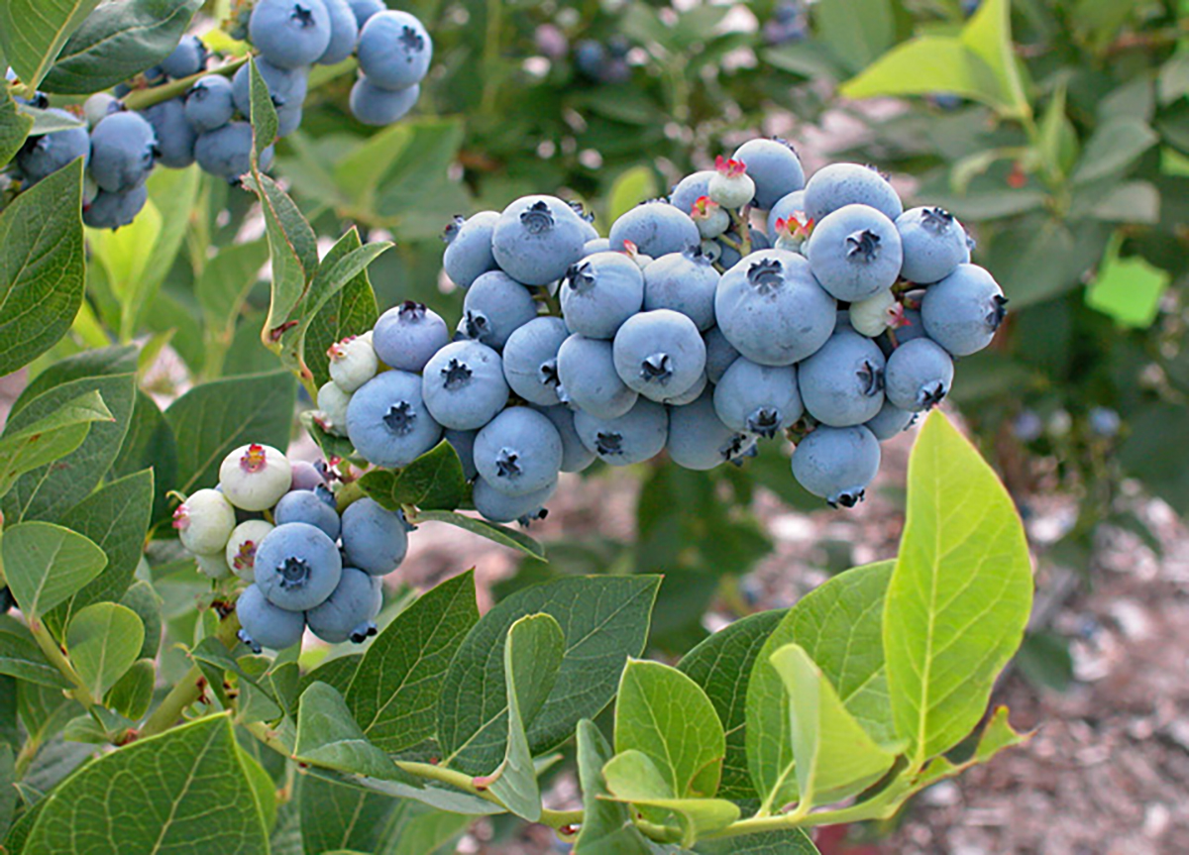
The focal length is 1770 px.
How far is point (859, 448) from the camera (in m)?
0.256
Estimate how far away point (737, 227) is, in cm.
26.7
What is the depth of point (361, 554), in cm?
27.9
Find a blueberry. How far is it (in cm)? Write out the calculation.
Pixel: (774, 308)
Edge pixels: (723, 273), (824, 343)
Size in pixels = √((824 − 723)² + (343 − 273)²) = 123 px
Physical size ≈ 1.7 cm
Depth = focal length × physical size / size in pixels = 1770 × 1.7 / 123 = 24.5 cm
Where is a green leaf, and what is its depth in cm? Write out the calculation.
Pixel: (952, 593)
Edge pixels: (938, 753), (964, 439)
Size in pixels = √((964 − 938)² + (753 − 439)²) = 315 px
Physical size ≈ 4.2 cm
Depth = focal length × physical size / size in pixels = 1770 × 4.2 / 315 = 23.6 cm
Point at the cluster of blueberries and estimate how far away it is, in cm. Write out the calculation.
Pixel: (674, 334)
Edge pixels: (317, 396), (993, 282)
Size in pixels = √((993 − 317)² + (396 − 282)²) = 686 px
Physical size ≈ 10.0 cm
Depth = focal length × physical size / size in pixels = 1770 × 10.0 / 686 = 25.8 cm
